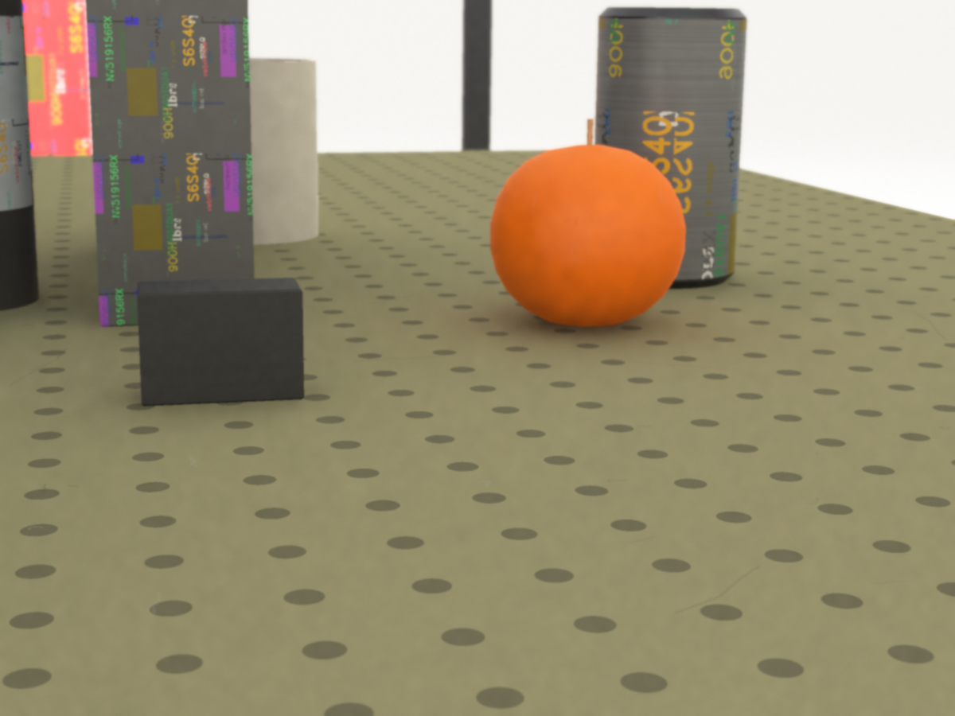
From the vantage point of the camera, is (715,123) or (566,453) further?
(715,123)

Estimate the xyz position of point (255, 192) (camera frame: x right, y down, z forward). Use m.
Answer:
(-0.115, -0.086, 0.765)

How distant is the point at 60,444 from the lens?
16.20 inches

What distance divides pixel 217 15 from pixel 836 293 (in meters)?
0.293

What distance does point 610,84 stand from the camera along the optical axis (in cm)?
65.1

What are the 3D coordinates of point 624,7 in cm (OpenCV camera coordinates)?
(6.4, -15.2, 64.2)

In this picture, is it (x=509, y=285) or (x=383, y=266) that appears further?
(x=383, y=266)

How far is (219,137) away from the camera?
559 millimetres

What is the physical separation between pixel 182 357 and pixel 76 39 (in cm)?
272.4

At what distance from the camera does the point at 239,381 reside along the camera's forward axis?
1.496 ft

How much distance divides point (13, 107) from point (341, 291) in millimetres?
154

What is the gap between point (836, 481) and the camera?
1.268ft

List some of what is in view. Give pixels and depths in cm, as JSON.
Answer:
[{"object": "can", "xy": [680, 117], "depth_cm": 63.8}]

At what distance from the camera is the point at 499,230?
558 mm

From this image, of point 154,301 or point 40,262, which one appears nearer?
point 154,301

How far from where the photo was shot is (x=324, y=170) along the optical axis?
114.1 centimetres

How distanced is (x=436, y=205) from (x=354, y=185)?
12.3 centimetres

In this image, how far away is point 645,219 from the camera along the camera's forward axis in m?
0.542
